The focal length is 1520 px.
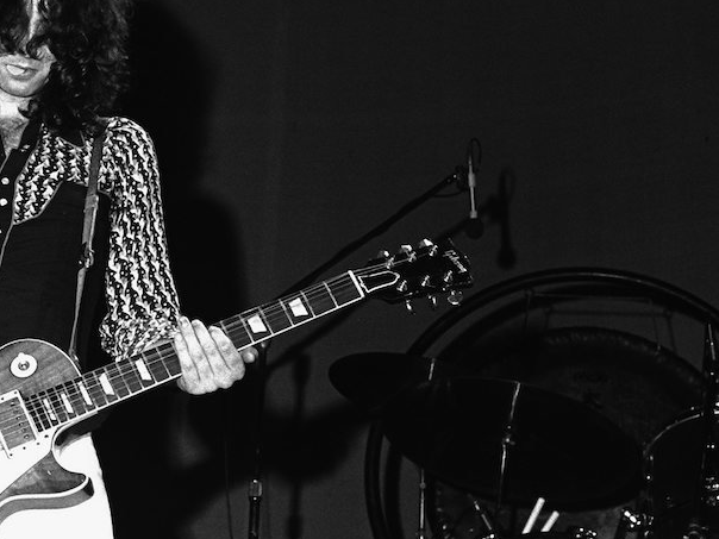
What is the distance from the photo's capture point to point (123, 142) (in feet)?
9.82

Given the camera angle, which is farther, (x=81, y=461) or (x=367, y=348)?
(x=367, y=348)

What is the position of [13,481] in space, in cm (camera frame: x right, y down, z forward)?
(-58, 36, 255)

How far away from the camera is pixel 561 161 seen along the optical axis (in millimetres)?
5175

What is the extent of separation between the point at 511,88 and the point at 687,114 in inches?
23.8

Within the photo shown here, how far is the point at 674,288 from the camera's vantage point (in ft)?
16.0

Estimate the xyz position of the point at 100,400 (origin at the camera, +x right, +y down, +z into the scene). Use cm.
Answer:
(-45, 23, 263)

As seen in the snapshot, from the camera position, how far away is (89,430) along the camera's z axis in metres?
2.67

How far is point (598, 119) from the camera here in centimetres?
518

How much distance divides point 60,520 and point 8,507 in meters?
0.09

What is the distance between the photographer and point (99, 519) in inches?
102

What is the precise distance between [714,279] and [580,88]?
0.81 meters

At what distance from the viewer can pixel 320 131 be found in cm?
533

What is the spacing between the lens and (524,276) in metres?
5.04

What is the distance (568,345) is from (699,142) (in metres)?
0.81

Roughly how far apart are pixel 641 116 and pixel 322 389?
4.63 feet

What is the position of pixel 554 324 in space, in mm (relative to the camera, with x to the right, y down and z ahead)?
(635, 178, 5001)

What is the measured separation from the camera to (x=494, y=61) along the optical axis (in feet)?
17.4

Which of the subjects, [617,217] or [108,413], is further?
[617,217]

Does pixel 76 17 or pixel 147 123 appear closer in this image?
pixel 76 17

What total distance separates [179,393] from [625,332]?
1.45m
